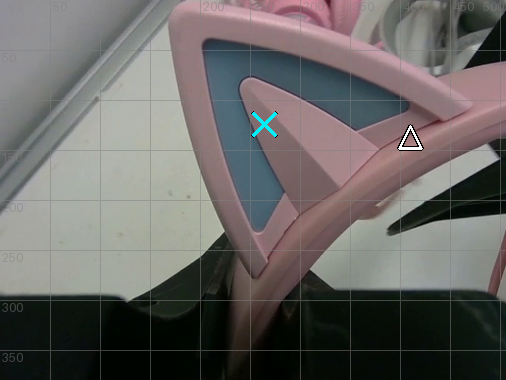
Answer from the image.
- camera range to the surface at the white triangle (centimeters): 6.1
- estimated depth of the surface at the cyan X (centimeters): 6.1
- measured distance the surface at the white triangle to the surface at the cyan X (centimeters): 2.7
